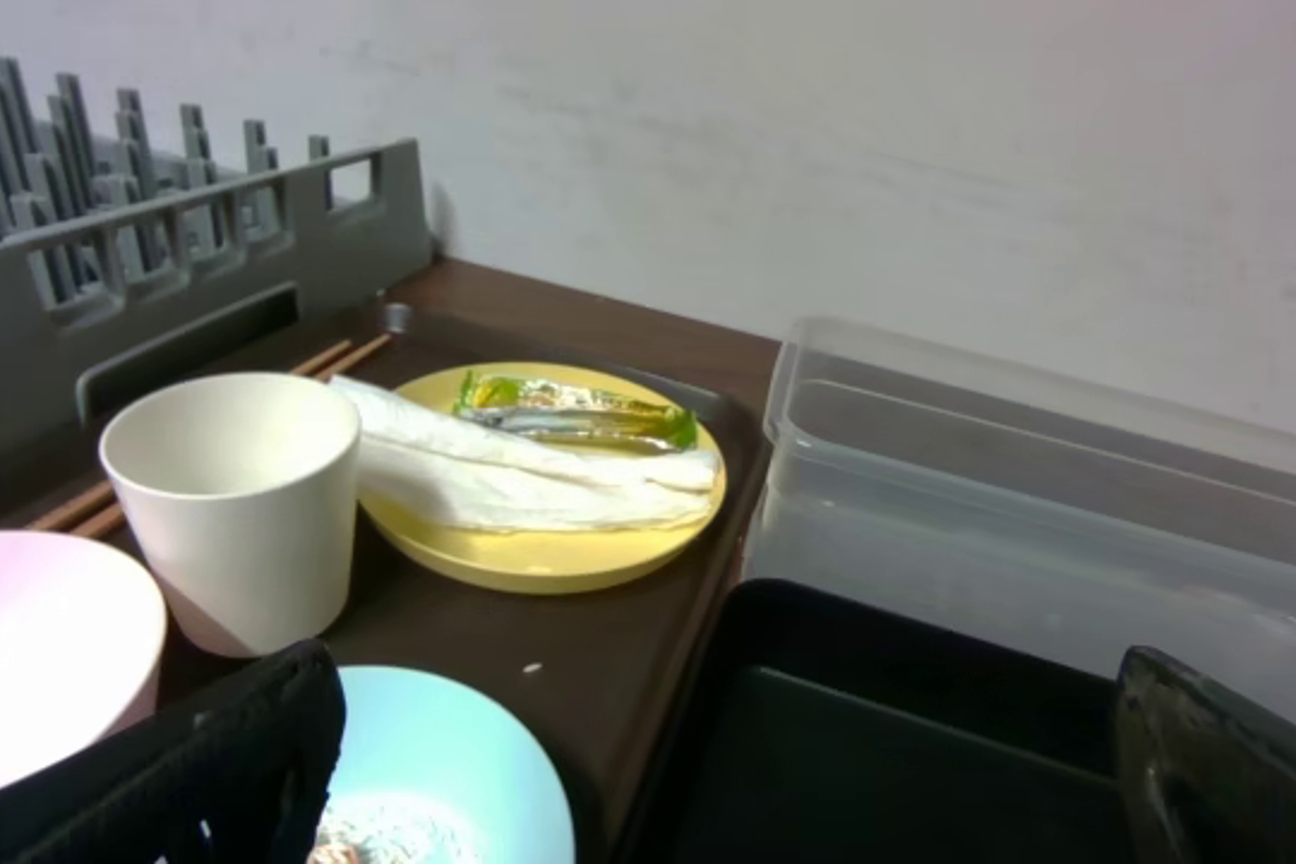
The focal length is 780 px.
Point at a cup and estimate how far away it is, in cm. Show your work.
Position in the image: (229, 454)
Opposite edges: (203, 379), (317, 633)
Size in pixels = √((317 − 203)² + (633 − 379)²) = 278 px
Real size ≈ 10.1 cm
Distance = focal length × real size ÷ size in pixels = 780 × 10.1 ÷ 278 = 28.3 cm
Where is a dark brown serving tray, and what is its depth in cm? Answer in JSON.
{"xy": [608, 639], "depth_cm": 31.8}
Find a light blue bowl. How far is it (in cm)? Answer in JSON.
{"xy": [442, 747], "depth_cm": 23.8}
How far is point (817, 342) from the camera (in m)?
0.387
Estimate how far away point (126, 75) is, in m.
0.637
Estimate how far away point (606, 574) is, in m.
0.337
